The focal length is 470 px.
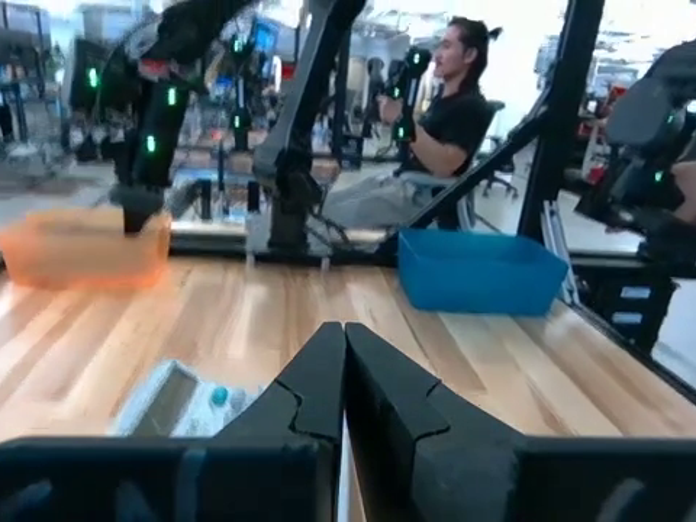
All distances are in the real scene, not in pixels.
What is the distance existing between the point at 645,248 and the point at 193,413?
787mm

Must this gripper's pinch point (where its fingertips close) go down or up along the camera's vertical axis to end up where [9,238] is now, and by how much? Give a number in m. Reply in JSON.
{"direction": "up", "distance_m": 0.046}

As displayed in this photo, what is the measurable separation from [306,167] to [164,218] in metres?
0.209

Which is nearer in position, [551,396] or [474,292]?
[551,396]

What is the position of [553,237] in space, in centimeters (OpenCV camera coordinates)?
(28.7, -3.4, 68.6)

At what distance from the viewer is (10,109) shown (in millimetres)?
4490

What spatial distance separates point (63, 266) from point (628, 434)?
0.595 metres

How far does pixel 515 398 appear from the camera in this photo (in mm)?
424

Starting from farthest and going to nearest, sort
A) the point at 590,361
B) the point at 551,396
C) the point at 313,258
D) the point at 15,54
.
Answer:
the point at 15,54, the point at 313,258, the point at 590,361, the point at 551,396

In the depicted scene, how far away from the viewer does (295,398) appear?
0.223 ft

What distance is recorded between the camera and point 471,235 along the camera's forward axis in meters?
0.674

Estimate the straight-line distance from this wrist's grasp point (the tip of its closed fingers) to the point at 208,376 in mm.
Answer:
329

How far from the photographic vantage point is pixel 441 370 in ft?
1.496

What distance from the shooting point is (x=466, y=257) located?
67.6cm

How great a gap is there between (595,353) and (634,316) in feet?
1.025

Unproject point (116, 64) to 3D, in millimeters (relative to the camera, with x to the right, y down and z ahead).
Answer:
(-242, -206, 471)

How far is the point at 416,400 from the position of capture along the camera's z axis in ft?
0.225

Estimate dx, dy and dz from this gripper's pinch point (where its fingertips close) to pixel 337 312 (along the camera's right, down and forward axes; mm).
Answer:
(-14, 40, 441)

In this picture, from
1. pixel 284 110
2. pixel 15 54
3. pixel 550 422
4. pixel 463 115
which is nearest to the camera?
pixel 550 422

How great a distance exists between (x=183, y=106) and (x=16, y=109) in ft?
17.423

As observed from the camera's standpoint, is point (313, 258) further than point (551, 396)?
Yes

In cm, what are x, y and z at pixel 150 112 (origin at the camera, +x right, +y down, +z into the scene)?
(-21.7, -16.3, 49.8)

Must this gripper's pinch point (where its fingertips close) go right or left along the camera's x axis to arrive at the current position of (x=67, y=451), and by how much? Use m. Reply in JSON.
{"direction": "left", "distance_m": 0.021}

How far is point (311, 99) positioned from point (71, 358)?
1.367ft

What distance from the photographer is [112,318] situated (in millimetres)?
483

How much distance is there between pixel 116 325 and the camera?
18.43 inches

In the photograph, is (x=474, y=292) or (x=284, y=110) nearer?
(x=474, y=292)
